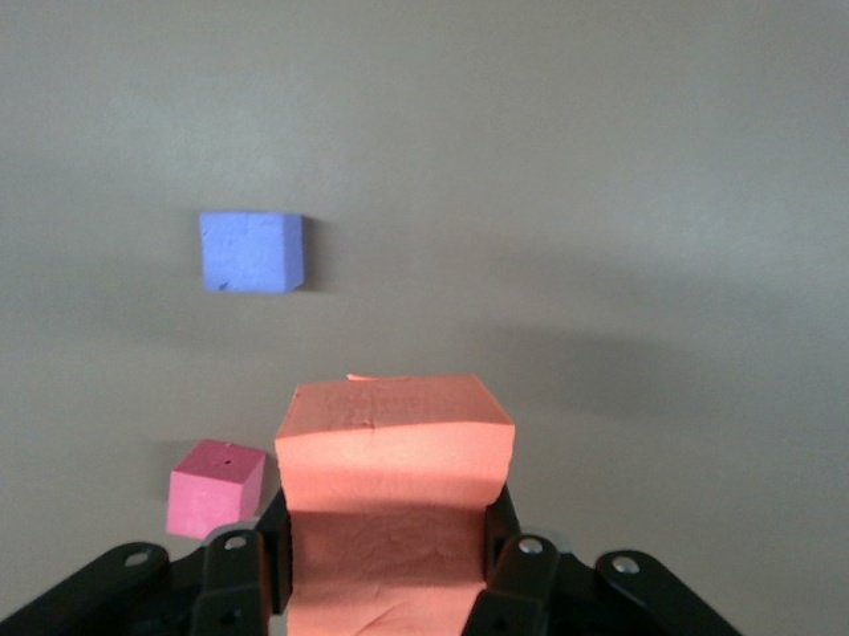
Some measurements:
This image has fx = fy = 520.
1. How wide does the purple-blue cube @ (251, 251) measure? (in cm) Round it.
About 8 cm.
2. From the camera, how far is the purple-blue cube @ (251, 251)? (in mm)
About 379 mm.
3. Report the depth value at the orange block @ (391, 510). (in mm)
About 134 mm.
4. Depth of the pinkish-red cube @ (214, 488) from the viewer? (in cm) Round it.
About 42 cm.
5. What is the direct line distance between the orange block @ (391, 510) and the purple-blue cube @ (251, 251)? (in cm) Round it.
About 29 cm.
